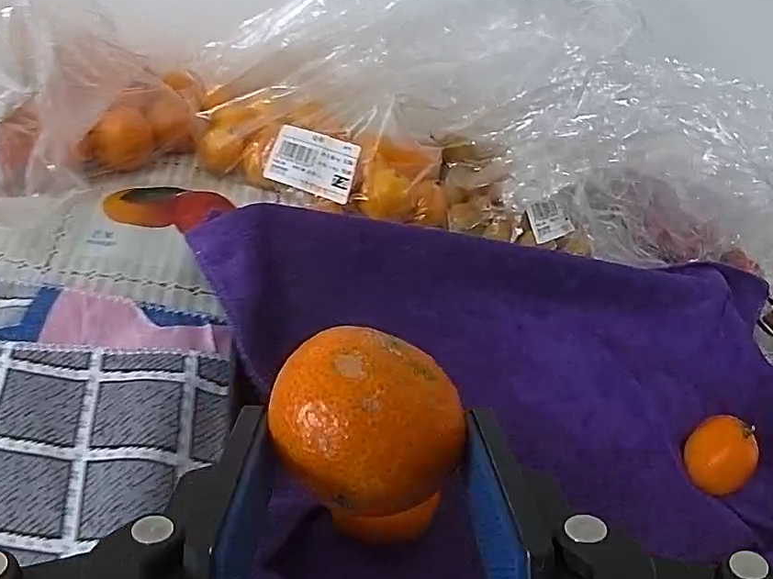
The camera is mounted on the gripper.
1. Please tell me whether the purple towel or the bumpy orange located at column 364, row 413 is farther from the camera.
the purple towel
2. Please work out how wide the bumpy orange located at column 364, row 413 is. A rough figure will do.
4 centimeters
